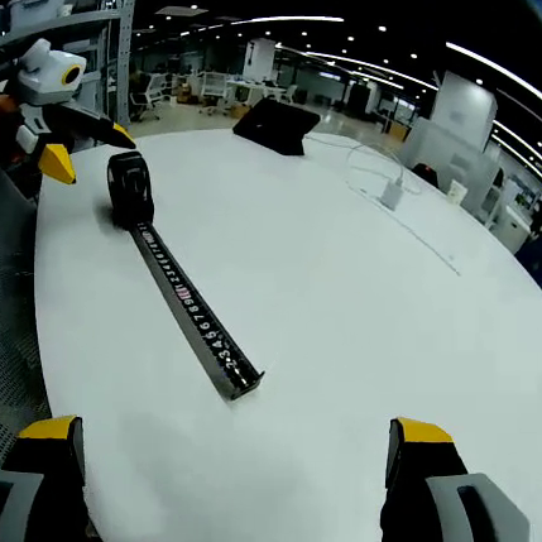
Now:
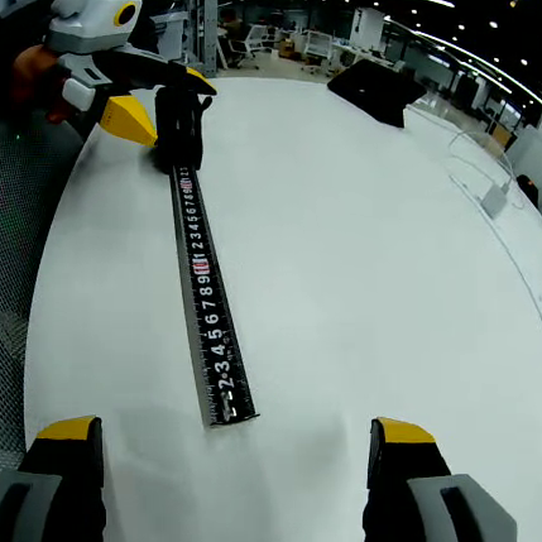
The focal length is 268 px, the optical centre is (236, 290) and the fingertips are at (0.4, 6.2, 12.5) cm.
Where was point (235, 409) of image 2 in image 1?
[244, 379]
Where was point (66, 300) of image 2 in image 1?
[67, 336]
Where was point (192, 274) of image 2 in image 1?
[180, 299]
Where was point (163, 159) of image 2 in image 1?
[119, 216]
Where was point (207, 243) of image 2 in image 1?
[182, 277]
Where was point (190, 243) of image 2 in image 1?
[168, 278]
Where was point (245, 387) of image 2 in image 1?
[246, 361]
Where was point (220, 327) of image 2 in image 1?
[213, 330]
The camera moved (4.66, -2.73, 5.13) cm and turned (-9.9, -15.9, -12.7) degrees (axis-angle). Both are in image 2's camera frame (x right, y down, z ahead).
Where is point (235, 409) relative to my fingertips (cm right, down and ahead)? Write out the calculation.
Same point in image 1: (244, 379)
Lens distortion: small
Corrected for the turn = (244, 379) rotated by (9.9, 15.9, 12.7) degrees = (304, 340)
Disparity in x = 304 - 235 = 69 px
Pixels from centre = 304 - 236 = 68 px
Depth = (focal length * move right - pixels from centre * move ahead) / disparity = (268 * 4.66 - 68 * 5.13) / 69 = (1248.88 - 348.84) / 69 = 900.04 / 69 = 13.0 cm
Right of the camera ~ 0.0 cm
Down from the camera ~ 6.3 cm
From the fingertips = (right, down, depth) - fingertips = (0.0, 6.3, 13.0) - (0.4, 6.2, 12.5) = (-0.4, 0.1, 0.5) cm
Between the fingers? maybe
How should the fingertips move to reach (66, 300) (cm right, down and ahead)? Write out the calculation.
Same point in image 1: (67, 336)
Lens distortion: significant, but it mostly cancels in the depth
Corrected for the turn = (67, 336) rotated by (9.9, 15.9, 12.7) degrees = (157, 261)
Disparity in x = 157 - 66 = 91 px
Pixels from centre = 157 - 236 = -79 px
Depth = (focal length * move right - pixels from centre * move ahead) / disparity = (268 * 4.66 - (-79) * 5.13) / 91 = (1248.88 - (-405.27)) / 91 = 1654.15 / 91 = 18.2 cm
Right of the camera ~ -13.5 cm
Down from the camera ~ 0.8 cm
From the fingertips = (right, down, depth) - fingertips = (-13.5, 0.8, 18.2) - (0.4, 6.2, 12.5) = (-13.9, -5.4, 5.7) cm
Between the fingers? no
